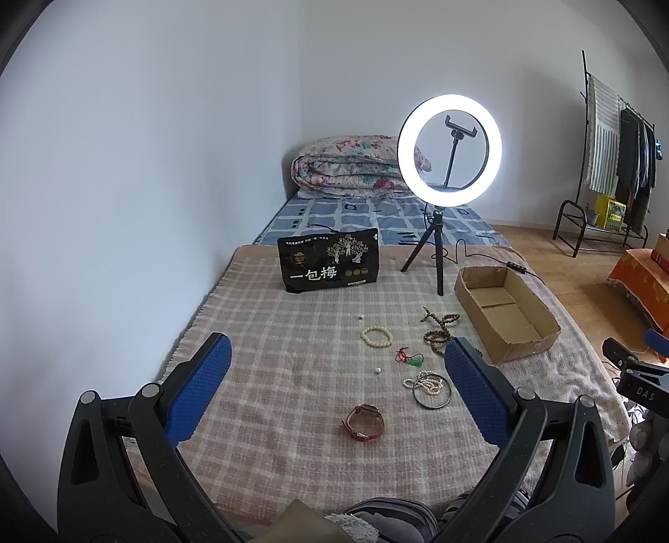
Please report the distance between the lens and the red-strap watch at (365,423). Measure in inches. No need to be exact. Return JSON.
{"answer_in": 13}
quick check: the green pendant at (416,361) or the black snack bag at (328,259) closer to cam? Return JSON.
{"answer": "green pendant"}
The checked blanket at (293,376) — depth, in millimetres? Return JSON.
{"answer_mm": 415}
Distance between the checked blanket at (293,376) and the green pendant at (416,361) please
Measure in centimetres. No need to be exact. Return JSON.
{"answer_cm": 22}
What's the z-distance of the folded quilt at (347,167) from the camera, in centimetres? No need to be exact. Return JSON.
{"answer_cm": 129}
